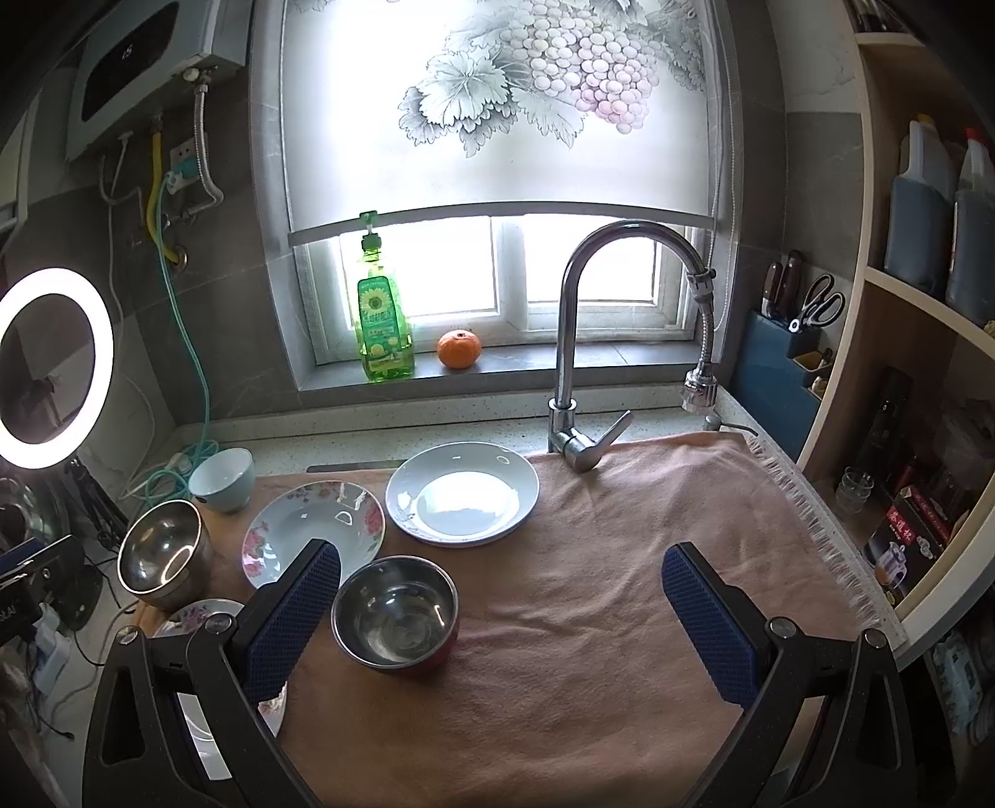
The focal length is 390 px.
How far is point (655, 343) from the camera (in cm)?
73.1
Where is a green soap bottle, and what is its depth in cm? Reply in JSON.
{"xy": [385, 340], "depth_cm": 58.3}
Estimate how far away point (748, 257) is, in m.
0.527
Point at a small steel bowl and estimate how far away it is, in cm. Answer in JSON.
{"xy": [395, 613], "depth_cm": 31.7}
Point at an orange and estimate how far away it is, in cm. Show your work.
Pixel: (458, 348)
Opposite edges: (443, 364), (473, 334)
Size in the image = sqrt((473 - 443)**2 + (364 - 334)**2) = 42 px
Physical size ~ 7.2 cm
Depth = focal length * physical size / size in the image = 390 * 7.2 / 42 = 66.9 cm
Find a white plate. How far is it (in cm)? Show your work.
Pixel: (464, 495)
Opposite edges: (386, 493), (538, 493)
Size in the image = 538 - 386 = 152 px
Physical size ~ 17.9 cm
Depth = focal length * physical size / size in the image = 390 * 17.9 / 152 = 45.9 cm
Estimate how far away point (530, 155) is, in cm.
49.4
